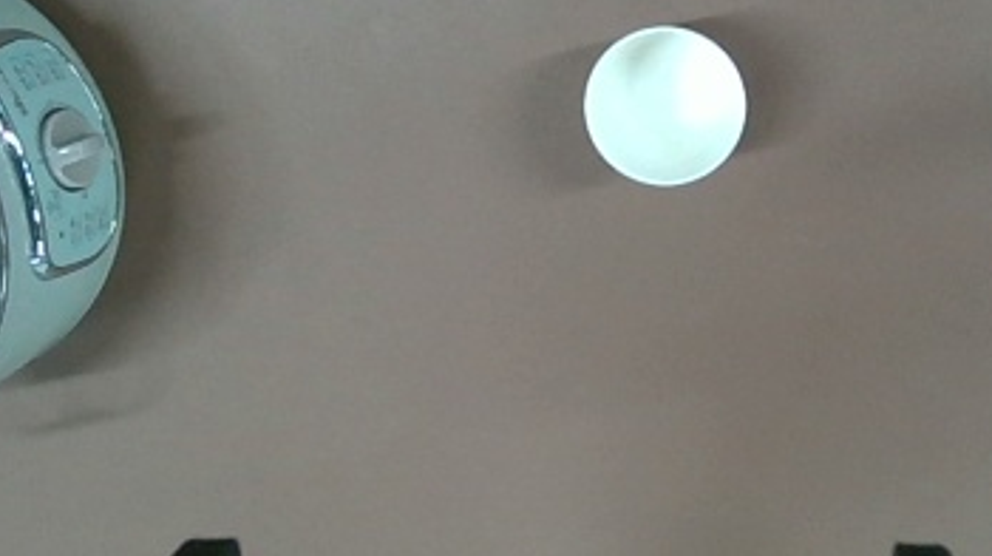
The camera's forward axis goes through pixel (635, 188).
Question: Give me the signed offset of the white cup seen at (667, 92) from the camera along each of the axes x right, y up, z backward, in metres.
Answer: (0.017, 0.051, -0.587)

